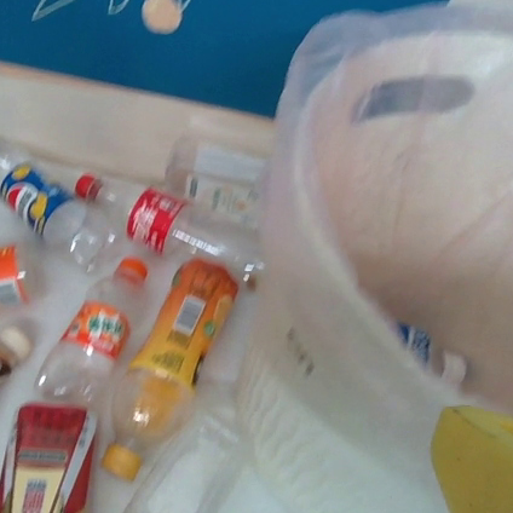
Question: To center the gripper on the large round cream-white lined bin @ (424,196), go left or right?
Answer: right

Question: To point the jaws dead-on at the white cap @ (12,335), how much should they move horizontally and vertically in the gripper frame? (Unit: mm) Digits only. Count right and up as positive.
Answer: -167, -187

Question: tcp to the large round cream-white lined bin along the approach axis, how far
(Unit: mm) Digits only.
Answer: 286

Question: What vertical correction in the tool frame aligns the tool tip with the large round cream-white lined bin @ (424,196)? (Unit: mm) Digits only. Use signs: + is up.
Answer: -53

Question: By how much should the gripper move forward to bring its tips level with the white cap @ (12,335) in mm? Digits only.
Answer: 283

